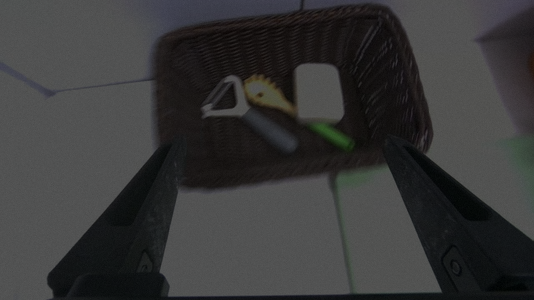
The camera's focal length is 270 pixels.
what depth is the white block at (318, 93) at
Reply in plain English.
The white block at (318, 93) sits about 36.5cm away.
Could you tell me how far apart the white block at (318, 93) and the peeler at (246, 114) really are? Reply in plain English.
I get 10.4cm.
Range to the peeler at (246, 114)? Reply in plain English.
Its depth is about 38.6cm.
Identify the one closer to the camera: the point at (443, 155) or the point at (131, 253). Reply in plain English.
Looks like the point at (131, 253).
